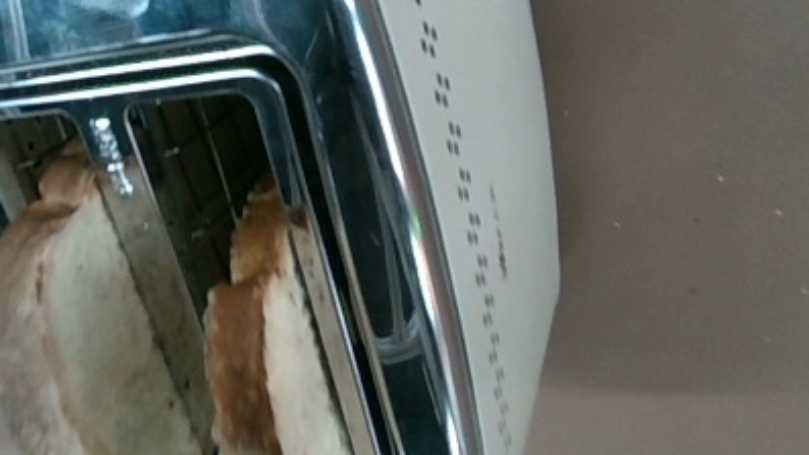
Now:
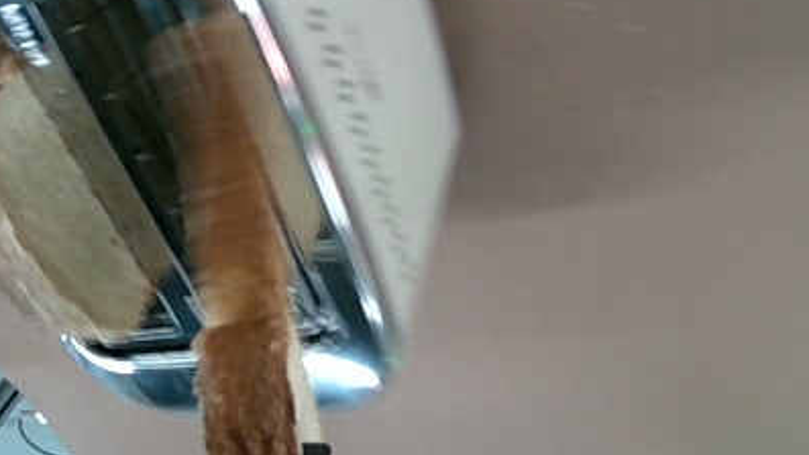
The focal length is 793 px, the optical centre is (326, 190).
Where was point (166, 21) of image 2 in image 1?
[294, 171]
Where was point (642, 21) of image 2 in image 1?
[789, 207]
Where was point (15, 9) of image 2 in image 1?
[107, 124]
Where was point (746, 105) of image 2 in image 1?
out of view
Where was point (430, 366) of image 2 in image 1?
out of view
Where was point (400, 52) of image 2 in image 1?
[525, 213]
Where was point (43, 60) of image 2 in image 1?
[128, 187]
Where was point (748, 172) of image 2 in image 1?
out of view
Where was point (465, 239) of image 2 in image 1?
[538, 408]
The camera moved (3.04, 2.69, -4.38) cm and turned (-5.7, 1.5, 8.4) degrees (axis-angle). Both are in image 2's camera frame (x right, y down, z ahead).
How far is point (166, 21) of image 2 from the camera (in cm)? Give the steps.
Same point in image 1: (294, 171)
Lens distortion: small
With the camera's turn undone = (294, 171) rotated by (5.7, -1.5, -8.4) degrees = (265, 98)
Parallax in x = 265 - 166 = 99 px
Pixels from centre = 265 - 326 = -61 px
Depth = (focal length × move right - pixels from centre × move ahead) / parallax = (793 × 3.04 - (-61) × (-4.38)) / 99 = (2410.72 - 267.18) / 99 = 2143.54 / 99 = 21.7 cm
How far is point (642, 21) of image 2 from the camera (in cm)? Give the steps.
Same point in image 1: (789, 207)
Lens distortion: small
With the camera's turn undone = (789, 207) rotated by (5.7, -1.5, -8.4) degrees = (757, 63)
Parallax in x = 757 - 642 = 115 px
Pixels from centre = 757 - 326 = 431 px
Depth = (focal length × move right - pixels from centre × move ahead) / parallax = (793 × 3.04 - 431 × (-4.38)) / 115 = (2410.72 - (-1887.78)) / 115 = 4298.5 / 115 = 37.4 cm
